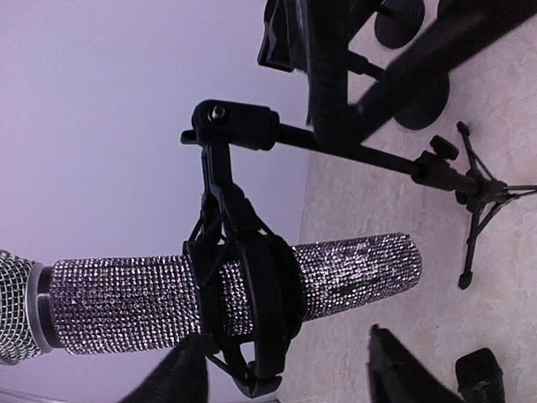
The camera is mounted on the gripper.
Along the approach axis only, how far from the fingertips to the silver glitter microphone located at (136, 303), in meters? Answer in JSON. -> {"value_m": 0.012}
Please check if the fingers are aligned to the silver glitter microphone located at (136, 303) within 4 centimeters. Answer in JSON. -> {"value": false}
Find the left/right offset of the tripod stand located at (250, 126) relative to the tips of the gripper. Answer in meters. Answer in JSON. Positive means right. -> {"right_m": -0.017}
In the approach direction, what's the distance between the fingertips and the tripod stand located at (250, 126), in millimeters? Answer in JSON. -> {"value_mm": 81}
